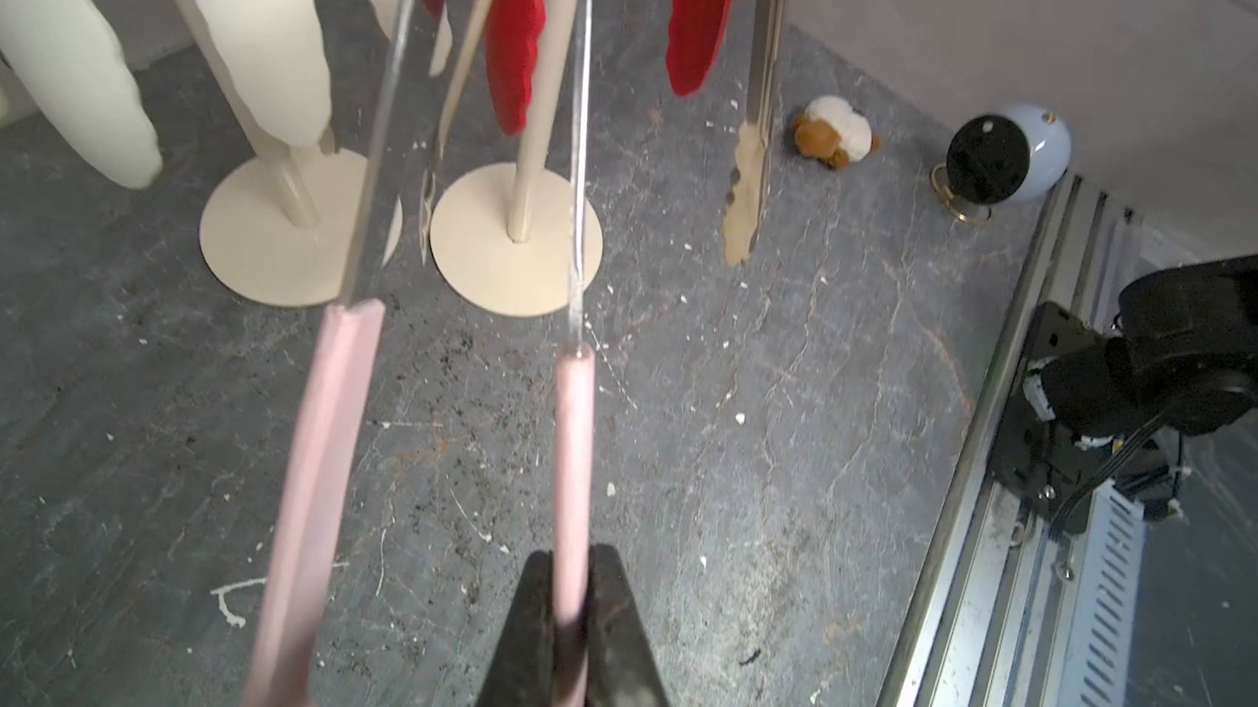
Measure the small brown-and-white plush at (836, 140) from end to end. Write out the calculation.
Actual size ≈ 7.0 cm
Edges: (811, 102), (851, 163)
Apparent size = √((851 − 811)² + (163 − 102)²) = 73 px
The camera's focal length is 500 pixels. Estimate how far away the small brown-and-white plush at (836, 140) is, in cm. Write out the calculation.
Depth = focal length × actual size ÷ apparent size = 500 × 7.0 ÷ 73 = 47.9 cm
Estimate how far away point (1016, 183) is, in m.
0.45
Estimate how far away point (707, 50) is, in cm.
25.4
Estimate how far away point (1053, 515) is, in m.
0.37
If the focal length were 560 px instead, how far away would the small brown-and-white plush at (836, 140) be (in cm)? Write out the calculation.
Depth = focal length × actual size ÷ apparent size = 560 × 7.0 ÷ 73 = 53.7 cm
